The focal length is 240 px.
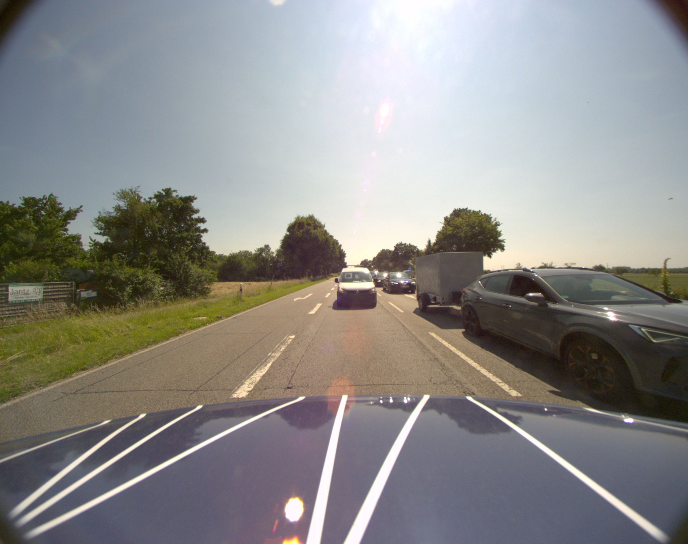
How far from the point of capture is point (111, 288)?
1419cm

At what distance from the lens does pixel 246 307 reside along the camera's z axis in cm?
1137

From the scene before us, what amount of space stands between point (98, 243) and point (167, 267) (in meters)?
9.05

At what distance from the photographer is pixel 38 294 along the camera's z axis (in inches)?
444

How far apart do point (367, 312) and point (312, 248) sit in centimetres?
3789

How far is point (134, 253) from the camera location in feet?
63.9

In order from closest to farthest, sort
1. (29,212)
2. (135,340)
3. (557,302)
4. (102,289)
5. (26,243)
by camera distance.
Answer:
(557,302) < (135,340) < (102,289) < (26,243) < (29,212)

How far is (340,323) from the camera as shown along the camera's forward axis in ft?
25.8

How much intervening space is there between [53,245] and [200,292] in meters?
11.9

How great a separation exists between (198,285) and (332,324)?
1941 centimetres

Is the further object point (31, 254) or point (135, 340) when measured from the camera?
point (31, 254)

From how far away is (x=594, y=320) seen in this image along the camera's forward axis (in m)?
3.00

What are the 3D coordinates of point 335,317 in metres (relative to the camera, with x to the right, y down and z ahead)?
(-0.38, 1.56, 8.93)

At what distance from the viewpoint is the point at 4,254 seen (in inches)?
688

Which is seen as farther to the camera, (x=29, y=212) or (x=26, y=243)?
(x=29, y=212)

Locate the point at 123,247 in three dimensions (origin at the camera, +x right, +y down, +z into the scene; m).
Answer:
(-20.98, -2.58, 22.78)

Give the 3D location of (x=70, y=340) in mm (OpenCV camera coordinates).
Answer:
(-6937, 1645, 6089)

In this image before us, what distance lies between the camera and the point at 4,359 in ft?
15.9

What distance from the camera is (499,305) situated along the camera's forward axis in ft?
14.7

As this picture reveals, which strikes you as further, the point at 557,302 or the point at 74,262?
the point at 74,262

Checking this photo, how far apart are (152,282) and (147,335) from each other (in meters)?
12.4

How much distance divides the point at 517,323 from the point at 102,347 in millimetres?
9032

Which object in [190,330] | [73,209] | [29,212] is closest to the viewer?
[190,330]
